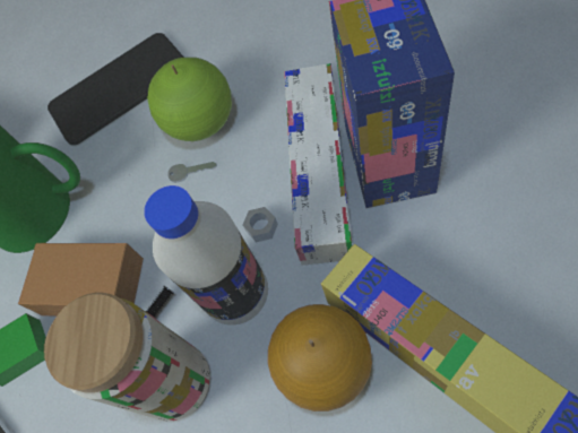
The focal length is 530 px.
Of the box at (78, 274) and the jar at (124, 358), the one farther from the camera is the box.
In the real scene, pixel (7, 356) and the box at (78, 274) are separated by 9.0 centimeters, point to point.
In this image, the depth of the mug at (2, 188) is roughly 43.1 centimeters.
In camera coordinates, pixel (42, 205) has a depth of 47.7 centimeters.
As far as I can tell, pixel (221, 45) is 58.1 centimeters from the camera.
